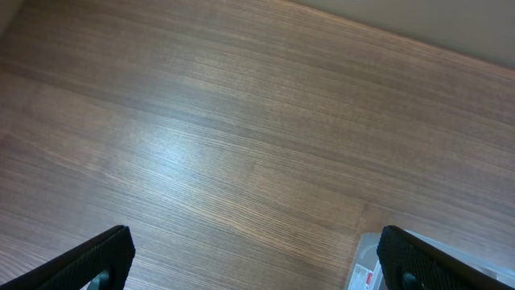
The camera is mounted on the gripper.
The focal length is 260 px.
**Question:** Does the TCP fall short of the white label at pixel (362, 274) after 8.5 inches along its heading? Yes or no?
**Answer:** no

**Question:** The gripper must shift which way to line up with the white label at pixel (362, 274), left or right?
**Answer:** Right, as far as I can tell.

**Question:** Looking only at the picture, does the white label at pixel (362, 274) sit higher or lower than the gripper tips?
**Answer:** In the picture, the white label at pixel (362, 274) appears lower than the gripper tips.

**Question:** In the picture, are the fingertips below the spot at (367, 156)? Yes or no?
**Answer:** Yes.

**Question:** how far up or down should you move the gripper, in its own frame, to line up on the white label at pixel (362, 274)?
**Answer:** You'd move 9.1 inches down.

